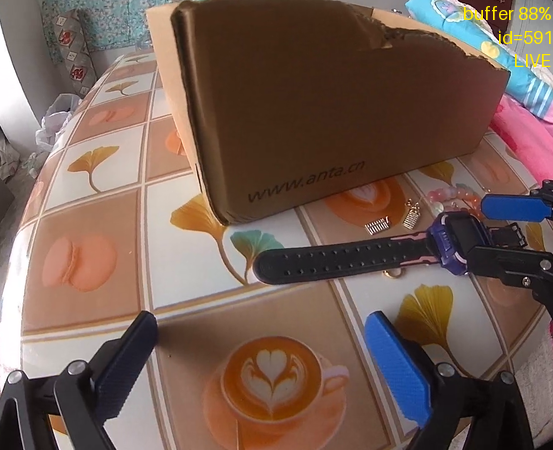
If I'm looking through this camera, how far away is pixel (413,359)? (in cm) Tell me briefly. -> Somewhere near 7.1 centimeters.
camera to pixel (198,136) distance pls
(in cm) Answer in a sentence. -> I'd say 9.2 centimeters.
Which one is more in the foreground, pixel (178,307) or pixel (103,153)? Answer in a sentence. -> That would be pixel (178,307).
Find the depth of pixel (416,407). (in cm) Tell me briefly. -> Close to 5.7 centimeters.
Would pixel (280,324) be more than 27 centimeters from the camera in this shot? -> No.
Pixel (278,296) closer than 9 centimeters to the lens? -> No.
